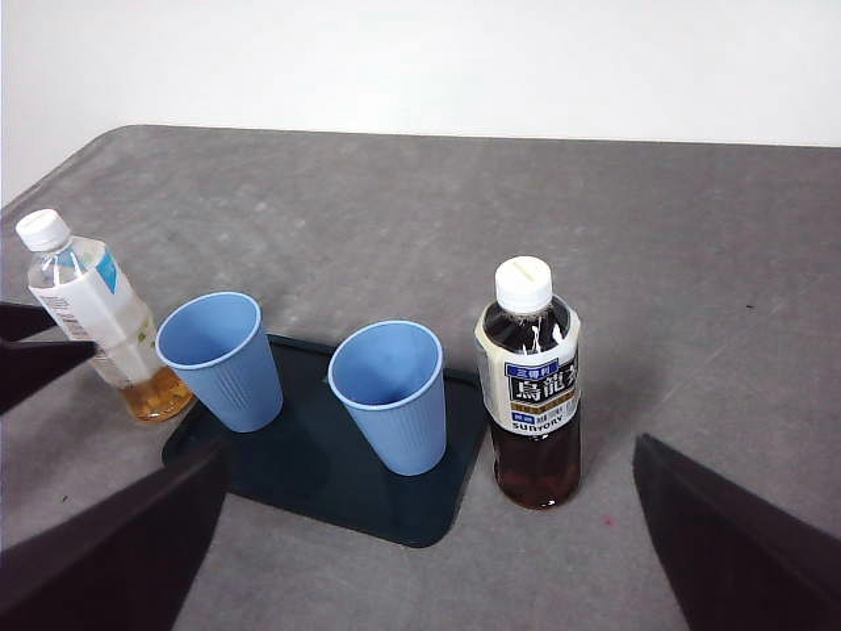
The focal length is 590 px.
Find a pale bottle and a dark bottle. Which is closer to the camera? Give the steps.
Pale bottle: at (99, 322), depth ≈ 46.7 cm
Dark bottle: at (528, 381), depth ≈ 33.8 cm
Depths: 33.8 < 46.7
Closer: dark bottle
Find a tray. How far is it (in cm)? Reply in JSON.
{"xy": [330, 480], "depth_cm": 48.2}
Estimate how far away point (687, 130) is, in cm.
74.1
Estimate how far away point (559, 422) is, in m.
0.37
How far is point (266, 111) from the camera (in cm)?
93.0
